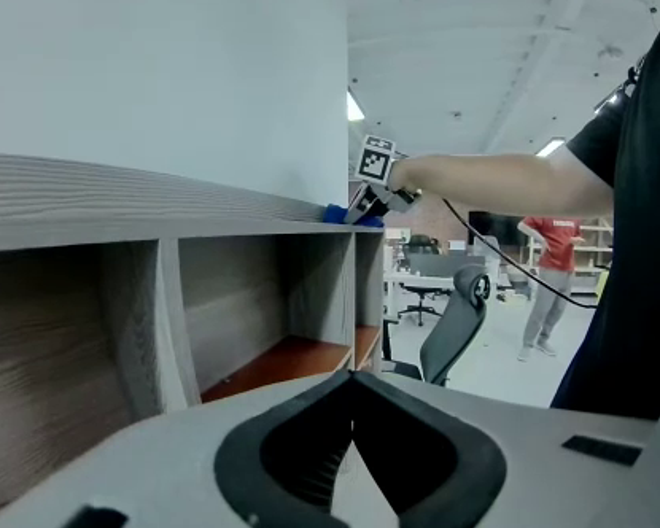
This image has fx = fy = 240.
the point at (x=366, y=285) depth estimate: 25.9 in.
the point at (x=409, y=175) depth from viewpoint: 17.3 in.
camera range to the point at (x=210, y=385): 11.5 in.
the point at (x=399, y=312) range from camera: 140.8 in.
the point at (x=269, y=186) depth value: 15.4 in.
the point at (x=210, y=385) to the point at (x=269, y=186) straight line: 12.5 in.
